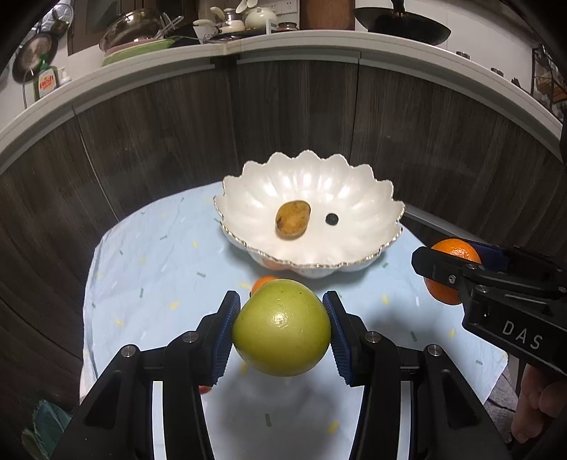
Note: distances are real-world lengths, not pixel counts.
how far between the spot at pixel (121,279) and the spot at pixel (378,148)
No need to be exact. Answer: Around 23 inches.
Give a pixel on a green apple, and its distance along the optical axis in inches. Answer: (281,327), 3 inches
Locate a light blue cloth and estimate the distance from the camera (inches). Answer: (149,268), 12 inches
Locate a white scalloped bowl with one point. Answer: (354,197)
